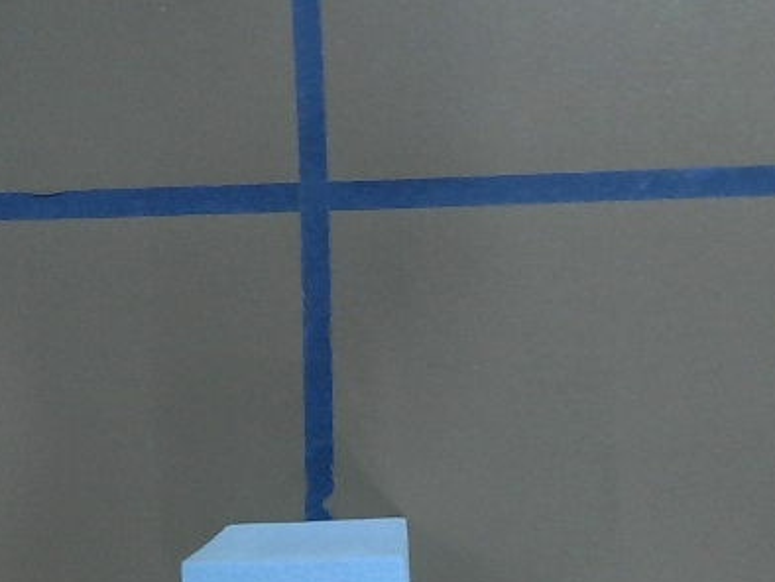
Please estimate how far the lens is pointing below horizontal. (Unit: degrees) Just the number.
85
